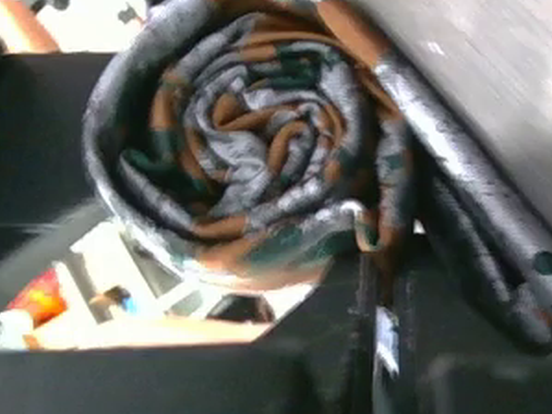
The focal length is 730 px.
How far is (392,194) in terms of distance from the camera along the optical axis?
0.358 ft

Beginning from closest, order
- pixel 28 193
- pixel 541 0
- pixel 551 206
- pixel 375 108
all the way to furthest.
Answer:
pixel 541 0 → pixel 551 206 → pixel 375 108 → pixel 28 193

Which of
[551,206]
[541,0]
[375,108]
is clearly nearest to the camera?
[541,0]

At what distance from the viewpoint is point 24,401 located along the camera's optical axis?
0.04 meters

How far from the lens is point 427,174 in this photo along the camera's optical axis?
114 millimetres

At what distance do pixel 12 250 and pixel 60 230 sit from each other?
0.01 m

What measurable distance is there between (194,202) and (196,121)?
0.01 meters

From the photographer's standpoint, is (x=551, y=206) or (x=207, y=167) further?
(x=207, y=167)

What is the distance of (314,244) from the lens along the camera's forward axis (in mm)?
113

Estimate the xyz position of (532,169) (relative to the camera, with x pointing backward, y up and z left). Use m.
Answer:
(-0.093, 0.005, -0.034)

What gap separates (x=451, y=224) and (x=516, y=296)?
17mm

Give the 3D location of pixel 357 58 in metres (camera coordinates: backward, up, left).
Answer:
(-0.116, 0.024, -0.013)

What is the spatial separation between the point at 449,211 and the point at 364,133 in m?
0.02

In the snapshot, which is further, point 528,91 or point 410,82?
point 410,82

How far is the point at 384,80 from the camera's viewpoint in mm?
110

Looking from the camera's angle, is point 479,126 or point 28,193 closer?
point 479,126

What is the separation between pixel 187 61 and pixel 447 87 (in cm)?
4.8

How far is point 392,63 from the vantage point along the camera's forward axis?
11.0 centimetres

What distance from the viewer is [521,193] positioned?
10.3 centimetres

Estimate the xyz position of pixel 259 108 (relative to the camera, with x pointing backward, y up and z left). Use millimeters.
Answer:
(-124, 17, 3)

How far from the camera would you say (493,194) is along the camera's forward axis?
100mm

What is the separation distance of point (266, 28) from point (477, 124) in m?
0.04

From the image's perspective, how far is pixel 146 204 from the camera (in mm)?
125
